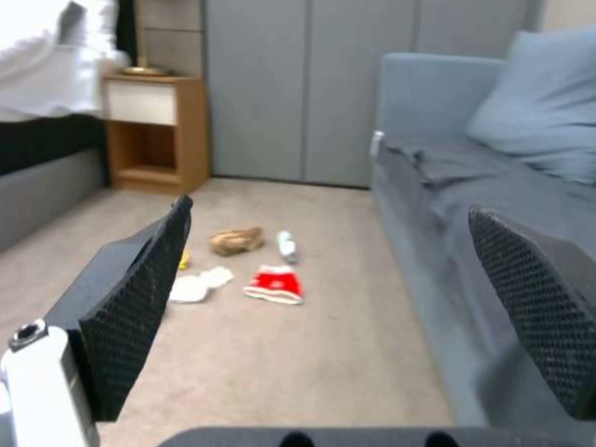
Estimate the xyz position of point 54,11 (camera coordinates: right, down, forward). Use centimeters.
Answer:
(-96.2, -62.8, 129.2)

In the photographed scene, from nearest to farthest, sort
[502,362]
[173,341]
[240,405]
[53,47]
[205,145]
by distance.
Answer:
[502,362]
[240,405]
[173,341]
[53,47]
[205,145]

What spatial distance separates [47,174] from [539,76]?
1.847 metres

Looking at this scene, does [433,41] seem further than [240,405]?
Yes

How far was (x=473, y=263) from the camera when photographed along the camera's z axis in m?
0.551

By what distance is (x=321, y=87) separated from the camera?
5.887ft

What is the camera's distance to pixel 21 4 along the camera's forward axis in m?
1.212

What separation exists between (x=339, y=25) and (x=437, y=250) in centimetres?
133.5

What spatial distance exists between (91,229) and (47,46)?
0.532 metres

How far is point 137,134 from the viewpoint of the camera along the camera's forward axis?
5.963 feet

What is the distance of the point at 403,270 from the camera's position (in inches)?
39.26

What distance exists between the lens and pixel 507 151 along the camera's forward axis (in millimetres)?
1088

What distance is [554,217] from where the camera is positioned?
2.101 feet

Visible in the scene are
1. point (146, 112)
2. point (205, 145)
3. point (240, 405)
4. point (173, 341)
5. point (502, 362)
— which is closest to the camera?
point (502, 362)

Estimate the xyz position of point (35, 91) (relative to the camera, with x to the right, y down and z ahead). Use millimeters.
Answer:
(-963, -365, 1204)

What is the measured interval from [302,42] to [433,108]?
2.411ft

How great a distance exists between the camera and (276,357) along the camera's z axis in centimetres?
76.0

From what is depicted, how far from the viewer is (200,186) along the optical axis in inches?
71.41

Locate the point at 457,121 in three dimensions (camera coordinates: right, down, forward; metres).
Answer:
(0.786, -0.376, 1.568)

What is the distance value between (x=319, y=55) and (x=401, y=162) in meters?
0.930

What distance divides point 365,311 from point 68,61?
140.7 centimetres

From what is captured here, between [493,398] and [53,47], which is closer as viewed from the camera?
[493,398]

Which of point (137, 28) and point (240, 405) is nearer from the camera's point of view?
point (240, 405)
